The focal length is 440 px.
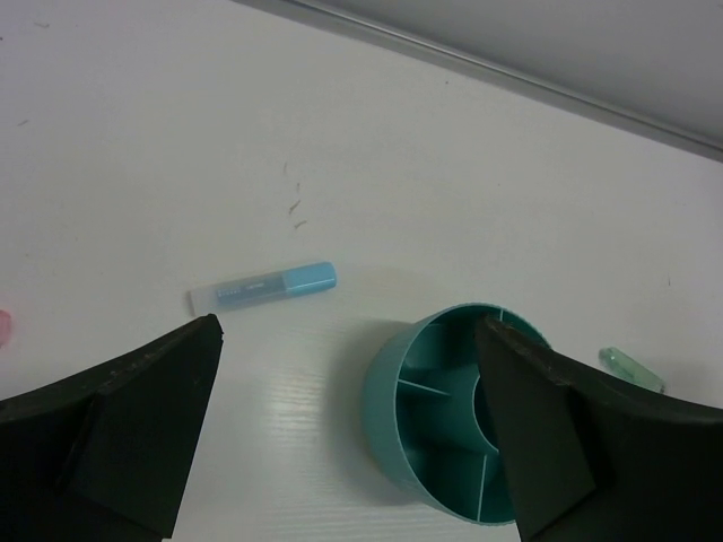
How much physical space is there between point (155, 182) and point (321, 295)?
0.167 metres

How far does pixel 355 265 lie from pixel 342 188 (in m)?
0.078

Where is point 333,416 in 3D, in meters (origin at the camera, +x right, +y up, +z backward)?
(-0.026, -0.118, -0.360)

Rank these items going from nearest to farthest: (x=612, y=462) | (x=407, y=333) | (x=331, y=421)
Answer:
1. (x=612, y=462)
2. (x=407, y=333)
3. (x=331, y=421)

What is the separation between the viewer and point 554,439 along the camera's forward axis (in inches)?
3.47

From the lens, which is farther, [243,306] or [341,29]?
[341,29]

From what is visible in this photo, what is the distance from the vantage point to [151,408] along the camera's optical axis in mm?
102

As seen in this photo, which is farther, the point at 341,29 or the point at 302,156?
the point at 341,29

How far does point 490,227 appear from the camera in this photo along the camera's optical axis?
474mm

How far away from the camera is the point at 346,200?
42.3 centimetres

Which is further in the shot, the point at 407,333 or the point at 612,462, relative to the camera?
the point at 407,333

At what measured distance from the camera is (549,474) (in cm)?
9.1

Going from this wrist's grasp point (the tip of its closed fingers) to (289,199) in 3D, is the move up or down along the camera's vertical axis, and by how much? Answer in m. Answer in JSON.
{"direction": "up", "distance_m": 0.084}

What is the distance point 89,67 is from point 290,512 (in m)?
0.401

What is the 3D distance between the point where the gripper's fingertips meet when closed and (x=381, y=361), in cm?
20.1

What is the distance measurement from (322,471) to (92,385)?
0.953ft

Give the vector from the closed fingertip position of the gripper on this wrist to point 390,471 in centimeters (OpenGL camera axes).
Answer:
(2.5, -12.6, -17.0)

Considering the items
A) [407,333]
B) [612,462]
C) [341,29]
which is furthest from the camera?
[341,29]

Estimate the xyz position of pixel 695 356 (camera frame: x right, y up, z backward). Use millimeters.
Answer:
(394, -101, -523)

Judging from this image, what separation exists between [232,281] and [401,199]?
0.612 feet

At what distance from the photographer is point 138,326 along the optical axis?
13.00 inches

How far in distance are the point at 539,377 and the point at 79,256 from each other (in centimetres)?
34.7

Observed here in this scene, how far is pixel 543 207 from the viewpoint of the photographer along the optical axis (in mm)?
509

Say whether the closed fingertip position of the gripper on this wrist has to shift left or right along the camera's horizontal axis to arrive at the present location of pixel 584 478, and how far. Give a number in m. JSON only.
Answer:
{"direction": "right", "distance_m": 0.045}

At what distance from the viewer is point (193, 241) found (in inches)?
14.29

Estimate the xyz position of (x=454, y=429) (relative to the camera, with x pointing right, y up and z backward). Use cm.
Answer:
(6.1, -10.8, -30.3)

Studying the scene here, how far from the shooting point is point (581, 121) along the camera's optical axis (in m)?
0.577
